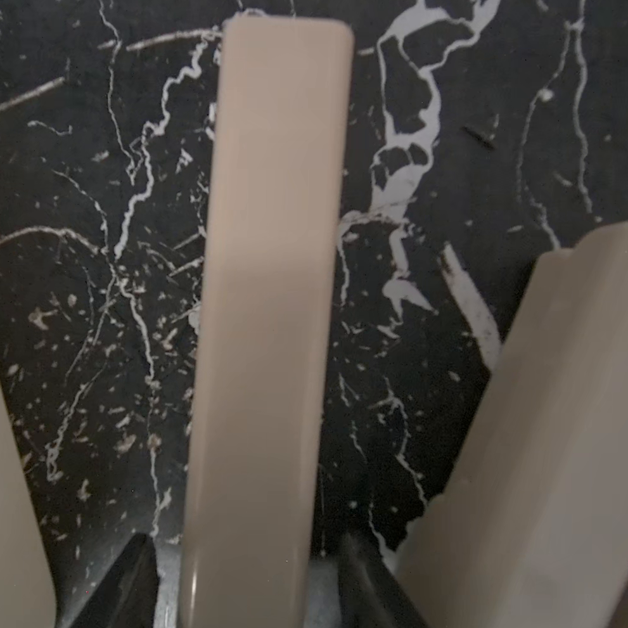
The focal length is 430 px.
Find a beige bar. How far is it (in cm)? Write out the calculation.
Position in the image: (286, 59)
Opposite edges: (198, 348), (325, 359)
Size in pixels = √((325 − 198)² + (359 − 348)²) = 127 px
True size ≈ 2.6 cm
Distance from the camera = focal length × true size ÷ size in pixels = 430 × 2.6 ÷ 127 = 8.8 cm
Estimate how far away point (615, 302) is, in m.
0.081
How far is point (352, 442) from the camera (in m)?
0.117
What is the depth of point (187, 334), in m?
0.120
